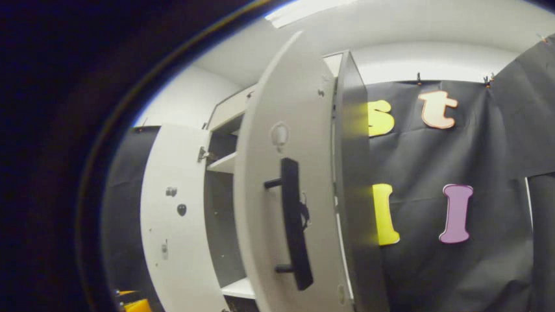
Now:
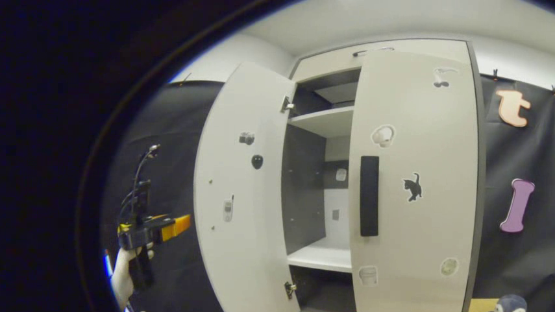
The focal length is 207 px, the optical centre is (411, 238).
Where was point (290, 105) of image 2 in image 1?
[206, 153]
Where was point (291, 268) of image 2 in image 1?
[226, 298]
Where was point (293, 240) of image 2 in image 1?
[228, 273]
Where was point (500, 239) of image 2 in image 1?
[445, 252]
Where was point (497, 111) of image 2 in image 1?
[420, 116]
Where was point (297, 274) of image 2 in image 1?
[234, 303]
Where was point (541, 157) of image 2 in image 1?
[478, 156]
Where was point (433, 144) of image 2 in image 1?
hidden
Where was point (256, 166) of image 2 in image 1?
[181, 213]
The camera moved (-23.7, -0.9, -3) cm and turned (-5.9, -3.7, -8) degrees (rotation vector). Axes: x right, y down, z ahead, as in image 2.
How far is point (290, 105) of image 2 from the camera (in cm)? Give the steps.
Same point in image 1: (206, 153)
Lens distortion: too large to triangulate
Estimated depth ≈ 37.0 cm
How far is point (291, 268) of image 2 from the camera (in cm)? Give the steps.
Same point in image 1: (226, 298)
Lens distortion: too large to triangulate
Estimated depth ≈ 52.0 cm
